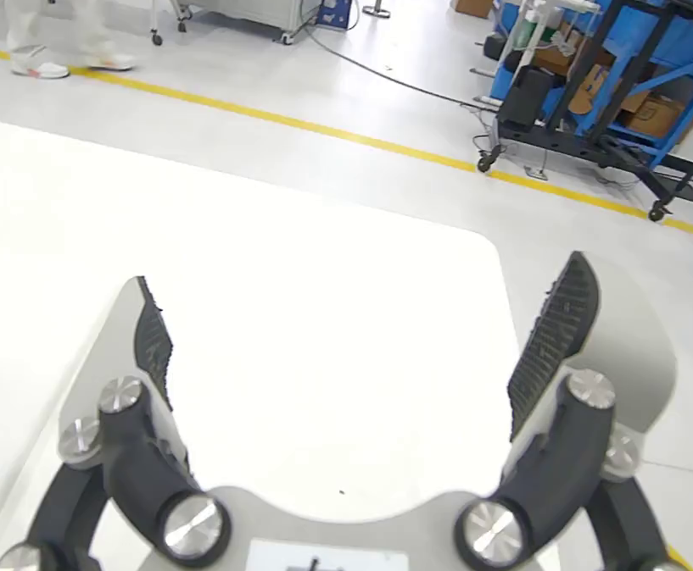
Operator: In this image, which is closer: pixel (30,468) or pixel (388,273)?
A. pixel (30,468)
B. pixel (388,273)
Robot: A
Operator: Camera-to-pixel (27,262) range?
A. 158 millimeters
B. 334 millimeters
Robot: B
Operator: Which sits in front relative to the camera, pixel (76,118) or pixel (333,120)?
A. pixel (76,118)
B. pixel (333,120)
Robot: A
